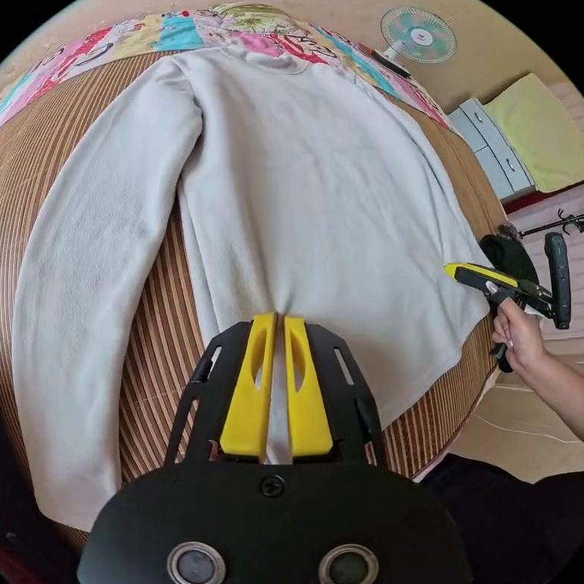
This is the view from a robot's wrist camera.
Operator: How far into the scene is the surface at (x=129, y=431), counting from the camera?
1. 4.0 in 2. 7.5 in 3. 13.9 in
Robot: 1
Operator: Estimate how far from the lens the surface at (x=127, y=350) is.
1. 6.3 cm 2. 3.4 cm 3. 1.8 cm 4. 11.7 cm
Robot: 4
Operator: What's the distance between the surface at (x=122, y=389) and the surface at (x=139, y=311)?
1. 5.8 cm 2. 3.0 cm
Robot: 1
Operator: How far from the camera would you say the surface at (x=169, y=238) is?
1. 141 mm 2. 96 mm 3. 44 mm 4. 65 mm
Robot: 1
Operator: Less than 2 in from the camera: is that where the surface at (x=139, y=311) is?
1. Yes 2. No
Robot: 2
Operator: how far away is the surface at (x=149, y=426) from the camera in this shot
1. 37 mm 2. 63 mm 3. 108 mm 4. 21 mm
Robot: 3
